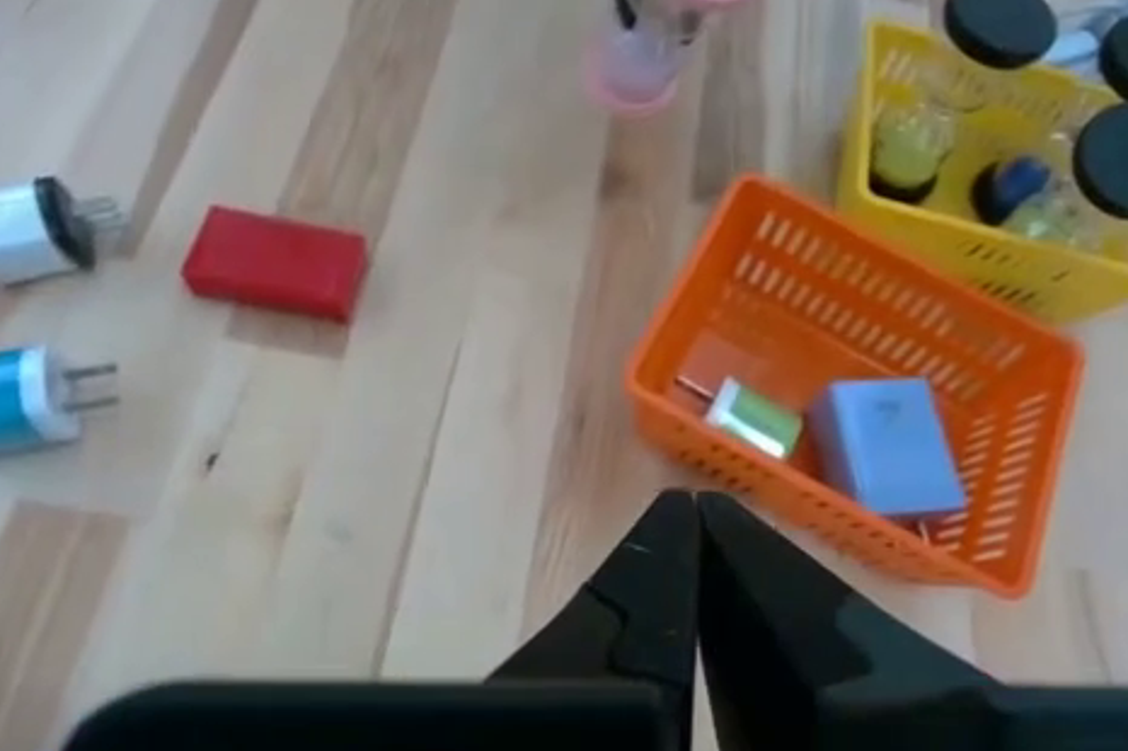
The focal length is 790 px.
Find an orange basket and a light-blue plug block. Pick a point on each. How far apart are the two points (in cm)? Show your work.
Orange basket: pixel (800, 311), depth ≈ 35.1 cm
Light-blue plug block: pixel (875, 422), depth ≈ 30.7 cm
Offset across the image ≈ 5.2 cm
Depth offset = 35.1 − 30.7 = 4.4 cm
Total distance = √(offset across the image² + depth offset²) = √(5.2² + 4.4²) = 6.8 cm
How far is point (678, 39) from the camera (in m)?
0.32
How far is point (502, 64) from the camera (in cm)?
39.2
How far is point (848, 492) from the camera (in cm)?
30.0
